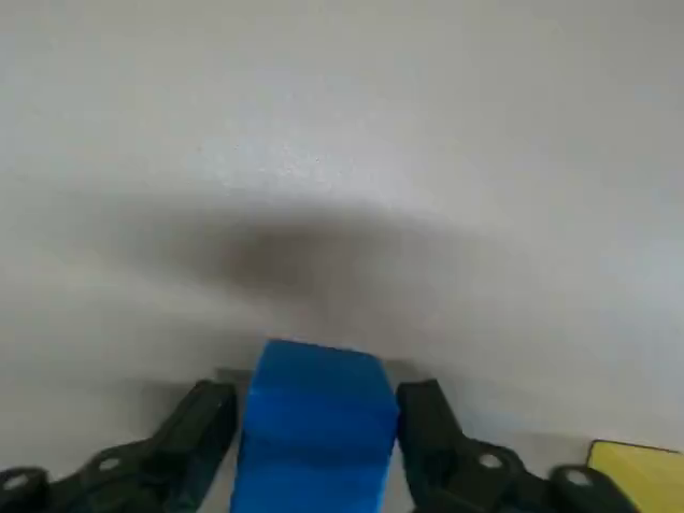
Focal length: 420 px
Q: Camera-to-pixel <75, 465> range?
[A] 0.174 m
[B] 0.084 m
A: [A] 0.174 m
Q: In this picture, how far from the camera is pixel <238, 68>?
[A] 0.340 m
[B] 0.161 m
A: [B] 0.161 m
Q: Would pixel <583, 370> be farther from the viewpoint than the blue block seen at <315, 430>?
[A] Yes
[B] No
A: [A] Yes
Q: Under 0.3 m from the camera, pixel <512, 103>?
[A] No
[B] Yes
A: [B] Yes
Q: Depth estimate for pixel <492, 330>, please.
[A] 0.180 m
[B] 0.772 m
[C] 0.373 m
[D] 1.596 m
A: [A] 0.180 m
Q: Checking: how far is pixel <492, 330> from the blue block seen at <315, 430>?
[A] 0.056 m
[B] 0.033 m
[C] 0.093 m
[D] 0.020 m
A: [C] 0.093 m
